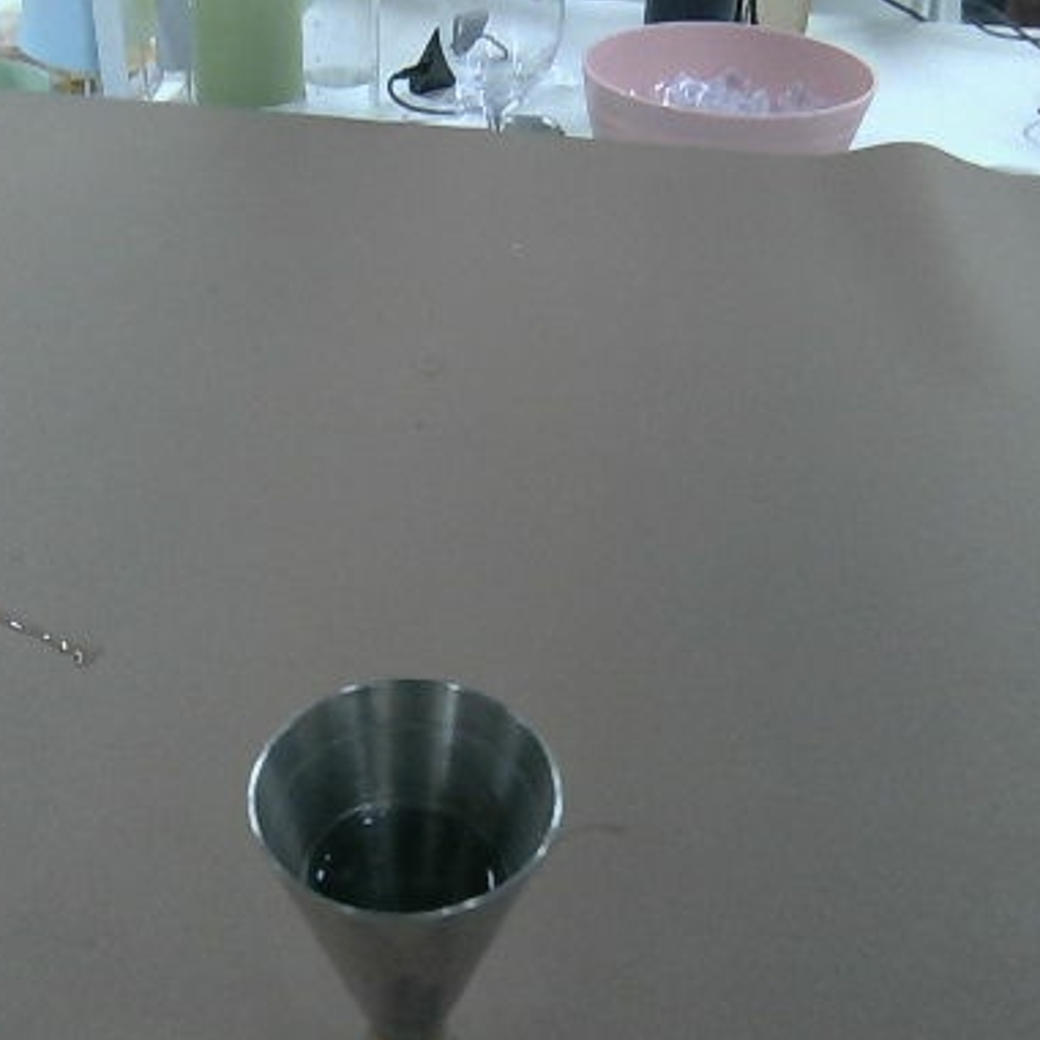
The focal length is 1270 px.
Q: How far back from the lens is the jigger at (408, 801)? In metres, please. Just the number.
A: 0.218
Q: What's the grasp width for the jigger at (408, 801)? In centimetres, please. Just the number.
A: 4.4
